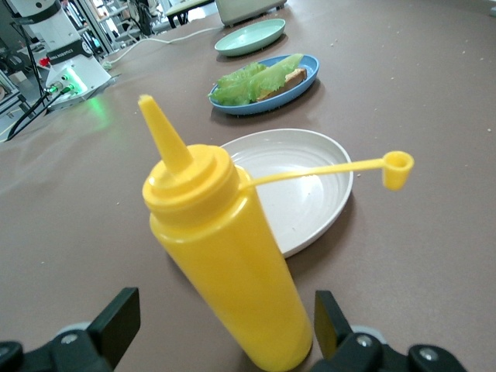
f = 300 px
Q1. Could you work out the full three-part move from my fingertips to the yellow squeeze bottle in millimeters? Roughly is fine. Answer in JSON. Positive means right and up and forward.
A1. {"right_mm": -5, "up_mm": 54, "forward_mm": -52}

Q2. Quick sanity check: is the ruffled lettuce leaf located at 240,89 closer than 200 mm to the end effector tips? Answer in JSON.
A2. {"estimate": false}

